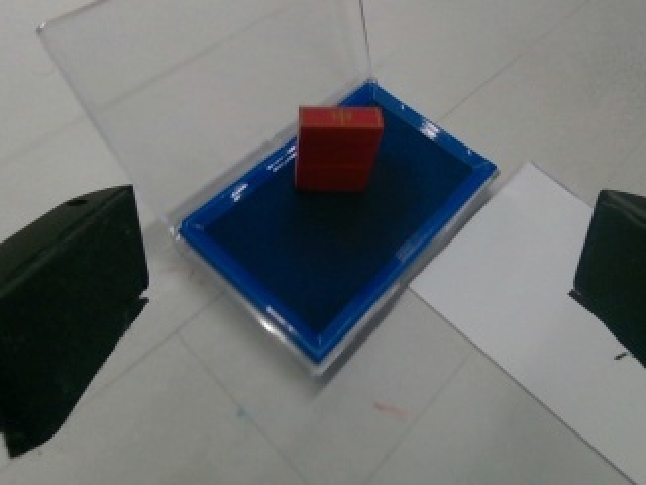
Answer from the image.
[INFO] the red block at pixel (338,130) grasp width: 3 centimeters
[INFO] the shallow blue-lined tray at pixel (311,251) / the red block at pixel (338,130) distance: 5 centimeters
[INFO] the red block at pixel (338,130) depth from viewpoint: 17 centimeters
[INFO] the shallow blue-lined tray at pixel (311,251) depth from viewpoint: 19 centimeters
